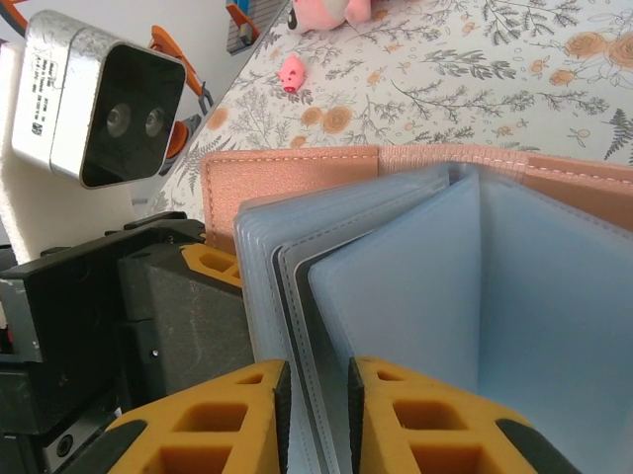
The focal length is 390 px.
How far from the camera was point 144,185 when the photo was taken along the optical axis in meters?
0.665

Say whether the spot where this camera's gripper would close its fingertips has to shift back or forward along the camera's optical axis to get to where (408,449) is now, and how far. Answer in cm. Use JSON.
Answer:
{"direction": "back", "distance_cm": 3.7}

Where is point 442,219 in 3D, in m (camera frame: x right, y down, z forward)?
(0.036, -0.005, 0.111)

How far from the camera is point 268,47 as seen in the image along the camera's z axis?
60.3 cm

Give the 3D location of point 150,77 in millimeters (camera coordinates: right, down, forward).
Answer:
(-51, -49, 119)

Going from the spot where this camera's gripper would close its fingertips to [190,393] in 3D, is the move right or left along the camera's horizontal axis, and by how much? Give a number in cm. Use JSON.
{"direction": "left", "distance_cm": 2.5}

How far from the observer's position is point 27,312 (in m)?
0.094

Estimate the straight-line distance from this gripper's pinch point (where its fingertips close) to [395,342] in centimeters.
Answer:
2.5

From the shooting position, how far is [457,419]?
0.065 metres

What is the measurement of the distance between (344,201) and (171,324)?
0.064m

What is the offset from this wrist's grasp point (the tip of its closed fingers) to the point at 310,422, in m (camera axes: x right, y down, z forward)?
(-0.003, 0.014, 0.007)

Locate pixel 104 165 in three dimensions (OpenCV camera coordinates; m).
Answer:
(-0.063, -0.021, 0.114)

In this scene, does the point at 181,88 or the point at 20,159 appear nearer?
the point at 20,159

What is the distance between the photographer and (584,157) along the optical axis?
32.8 cm

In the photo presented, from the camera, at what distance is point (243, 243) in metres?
0.087

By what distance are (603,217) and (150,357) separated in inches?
5.46

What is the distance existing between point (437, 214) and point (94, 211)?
118mm

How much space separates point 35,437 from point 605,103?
43.4 cm

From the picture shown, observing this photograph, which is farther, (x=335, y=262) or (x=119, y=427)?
(x=335, y=262)

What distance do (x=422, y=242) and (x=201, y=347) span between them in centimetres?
7.1

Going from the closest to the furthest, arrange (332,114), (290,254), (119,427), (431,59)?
(119,427) < (290,254) < (431,59) < (332,114)

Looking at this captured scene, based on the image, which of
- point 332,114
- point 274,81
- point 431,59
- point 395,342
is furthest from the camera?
point 274,81

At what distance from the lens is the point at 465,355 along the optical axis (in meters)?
0.137

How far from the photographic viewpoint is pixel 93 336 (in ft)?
0.374

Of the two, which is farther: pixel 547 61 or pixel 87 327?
pixel 547 61

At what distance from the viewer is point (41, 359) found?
0.098 metres

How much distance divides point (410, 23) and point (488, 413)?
1.685 feet
